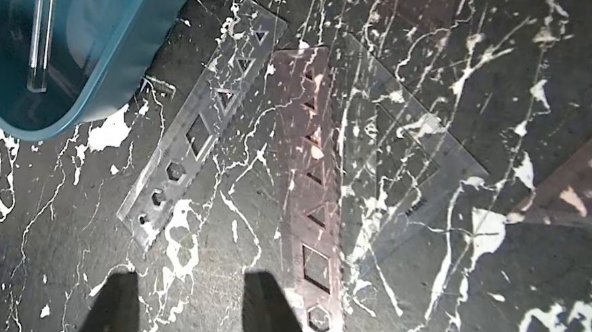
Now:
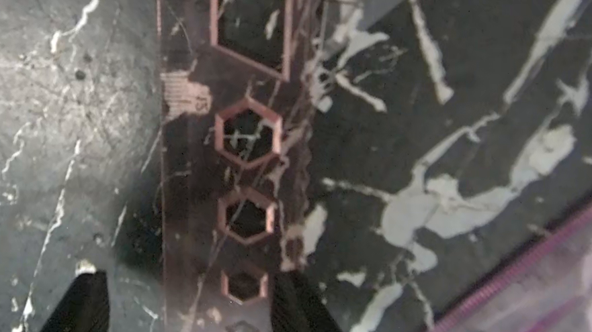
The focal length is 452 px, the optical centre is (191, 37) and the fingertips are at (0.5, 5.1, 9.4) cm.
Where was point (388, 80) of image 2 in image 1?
[374, 303]
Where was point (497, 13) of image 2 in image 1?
[413, 278]
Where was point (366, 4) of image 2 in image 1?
[360, 269]
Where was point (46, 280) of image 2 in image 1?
out of view
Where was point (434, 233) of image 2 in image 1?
out of view
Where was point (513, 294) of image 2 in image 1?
out of view
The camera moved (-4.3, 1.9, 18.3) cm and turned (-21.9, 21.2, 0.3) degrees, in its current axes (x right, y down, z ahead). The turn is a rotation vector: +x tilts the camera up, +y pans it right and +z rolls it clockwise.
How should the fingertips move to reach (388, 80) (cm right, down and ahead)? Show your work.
In image 1: (374, 303)
Lens distortion: small
Corrected for the turn = (374, 303) rotated by (21.9, -21.2, -0.3) degrees = (186, 94)
Shift in x = 186 - 388 = -202 px
Pixels from centre = 186 - 191 = -5 px
Depth = (focal length * move right - pixels from centre * move ahead) / shift = (452 * (-4.3) - (-5) * 18.3) / (-202) = (-1943.6 - (-91.5)) / (-202) = -1852.1 / (-202) = 9.2 cm
Right of the camera = (x - centre x) * depth / focal length = (388 - 191) * 9.2 / 452 = 4.0 cm
Down from the camera = (y - centre y) * depth / focal length = (80 - 37) * 9.2 / 452 = 0.9 cm
Offset = (right, down, depth) - fingertips = (4.0, 0.9, 9.2) - (0.5, 5.1, 9.4) = (3.5, -4.2, -0.2) cm
If I closed now, would that point be between the fingertips? no
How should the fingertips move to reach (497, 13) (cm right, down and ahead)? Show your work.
In image 1: (413, 278)
Lens distortion: small
Corrected for the turn = (413, 278) rotated by (21.9, -21.2, -0.3) degrees = (217, 72)
Shift in x = 217 - 497 = -280 px
Pixels from centre = 217 - 191 = 26 px
Depth = (focal length * move right - pixels from centre * move ahead) / shift = (452 * (-4.3) - 26 * 18.3) / (-280) = (-1943.6 - 475.8) / (-280) = -2419.4 / (-280) = 8.6 cm
Right of the camera = (x - centre x) * depth / focal length = (497 - 191) * 8.6 / 452 = 5.8 cm
Down from the camera = (y - centre y) * depth / focal length = (13 - 37) * 8.6 / 452 = -0.5 cm
Offset = (right, down, depth) - fingertips = (5.8, -0.5, 8.6) - (0.5, 5.1, 9.4) = (5.3, -5.6, -0.8) cm
If I closed now, would that point be between the fingertips? no
